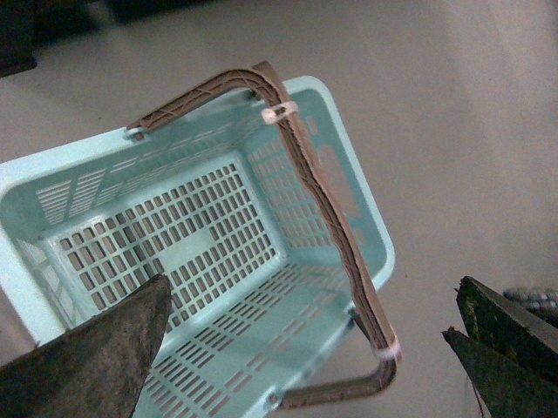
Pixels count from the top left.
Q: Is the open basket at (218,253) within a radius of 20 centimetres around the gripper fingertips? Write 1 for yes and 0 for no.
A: 0
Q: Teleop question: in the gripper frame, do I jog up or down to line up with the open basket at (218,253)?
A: down
